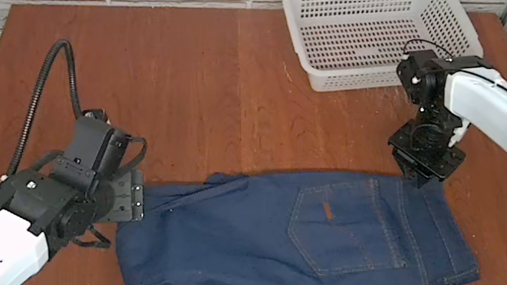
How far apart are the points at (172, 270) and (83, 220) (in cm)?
26.8
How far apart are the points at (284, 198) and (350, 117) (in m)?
0.259
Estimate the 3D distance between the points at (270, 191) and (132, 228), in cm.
22.9
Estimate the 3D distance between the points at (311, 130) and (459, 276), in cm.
34.9
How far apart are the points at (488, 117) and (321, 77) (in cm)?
43.2
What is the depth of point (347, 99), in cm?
110.1
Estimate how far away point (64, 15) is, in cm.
124.9
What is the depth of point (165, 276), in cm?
77.0
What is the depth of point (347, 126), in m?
1.067
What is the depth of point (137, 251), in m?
0.832
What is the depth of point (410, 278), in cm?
85.1
